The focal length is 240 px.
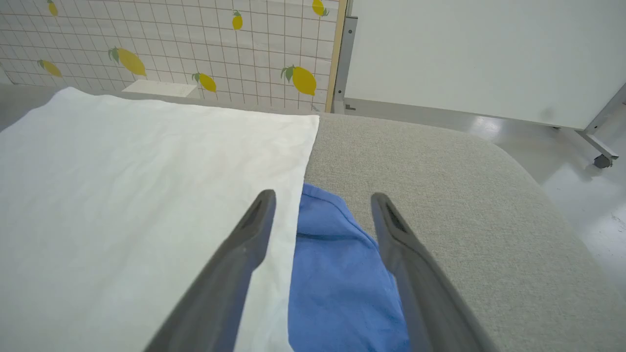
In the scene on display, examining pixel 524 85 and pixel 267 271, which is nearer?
pixel 267 271

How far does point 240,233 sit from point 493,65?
1.139 metres

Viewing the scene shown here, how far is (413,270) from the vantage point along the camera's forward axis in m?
0.075

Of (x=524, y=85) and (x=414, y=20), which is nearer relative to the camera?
(x=414, y=20)

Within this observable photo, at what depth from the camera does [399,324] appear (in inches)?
5.70

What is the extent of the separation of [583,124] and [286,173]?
1.464m

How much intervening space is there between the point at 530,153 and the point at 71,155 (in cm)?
144.9

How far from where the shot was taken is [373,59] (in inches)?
35.11

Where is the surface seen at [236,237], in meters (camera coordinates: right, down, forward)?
(-0.025, 0.021, 0.081)

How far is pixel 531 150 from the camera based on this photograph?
3.456 feet

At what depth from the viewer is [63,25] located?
0.730m

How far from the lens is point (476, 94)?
956 millimetres

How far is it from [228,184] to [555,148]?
4.894ft

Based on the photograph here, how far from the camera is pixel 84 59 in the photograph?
0.809 m

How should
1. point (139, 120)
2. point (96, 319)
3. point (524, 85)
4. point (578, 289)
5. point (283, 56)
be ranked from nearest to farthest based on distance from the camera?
point (96, 319), point (578, 289), point (139, 120), point (283, 56), point (524, 85)

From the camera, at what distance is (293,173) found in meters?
0.227

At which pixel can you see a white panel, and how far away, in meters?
(464, 58), 0.868 meters

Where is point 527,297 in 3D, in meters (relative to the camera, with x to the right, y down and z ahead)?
(0.176, 0.100, 0.190)
